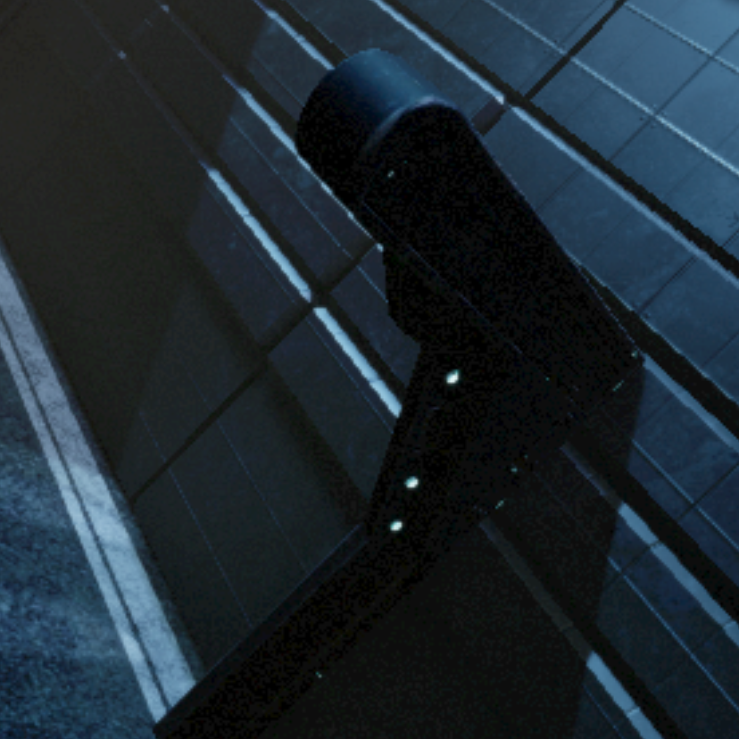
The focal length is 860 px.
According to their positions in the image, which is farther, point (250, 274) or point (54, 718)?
point (250, 274)

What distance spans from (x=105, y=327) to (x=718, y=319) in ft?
24.4

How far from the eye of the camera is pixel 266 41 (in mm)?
10973

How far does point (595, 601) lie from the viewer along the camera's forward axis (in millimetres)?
6256

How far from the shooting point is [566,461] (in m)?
6.78

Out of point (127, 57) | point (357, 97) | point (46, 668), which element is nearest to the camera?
point (357, 97)

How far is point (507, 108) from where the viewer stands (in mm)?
8718

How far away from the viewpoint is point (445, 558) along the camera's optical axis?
7067 millimetres

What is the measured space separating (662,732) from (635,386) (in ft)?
8.46

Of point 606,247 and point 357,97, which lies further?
point 606,247

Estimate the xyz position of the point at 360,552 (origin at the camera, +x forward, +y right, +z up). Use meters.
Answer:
(6.74, -0.04, -1.44)

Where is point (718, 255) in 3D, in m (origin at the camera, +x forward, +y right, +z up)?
(7.14, 3.04, 0.98)

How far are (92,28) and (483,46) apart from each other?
6.92m

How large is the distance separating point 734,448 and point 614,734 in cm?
224

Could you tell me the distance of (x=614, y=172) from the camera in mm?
8010

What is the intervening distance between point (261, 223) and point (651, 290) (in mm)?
4901

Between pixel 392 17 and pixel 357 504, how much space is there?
5605mm

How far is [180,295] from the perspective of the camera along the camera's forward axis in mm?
10429

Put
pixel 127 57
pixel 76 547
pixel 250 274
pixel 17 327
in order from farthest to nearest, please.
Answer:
pixel 127 57
pixel 17 327
pixel 250 274
pixel 76 547

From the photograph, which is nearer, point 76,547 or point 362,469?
point 362,469

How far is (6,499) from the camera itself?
8.20m

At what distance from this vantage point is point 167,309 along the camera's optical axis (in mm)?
10469

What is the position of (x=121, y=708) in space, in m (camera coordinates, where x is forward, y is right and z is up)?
(7.12, -1.95, -2.73)
